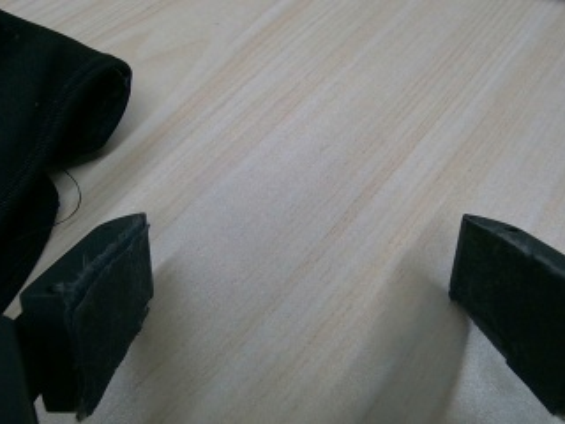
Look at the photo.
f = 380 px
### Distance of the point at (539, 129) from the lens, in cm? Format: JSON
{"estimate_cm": 13.4}

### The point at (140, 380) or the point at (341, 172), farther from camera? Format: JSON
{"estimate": "point at (341, 172)"}

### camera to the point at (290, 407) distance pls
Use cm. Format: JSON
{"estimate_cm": 9.2}

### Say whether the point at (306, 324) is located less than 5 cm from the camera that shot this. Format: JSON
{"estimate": false}

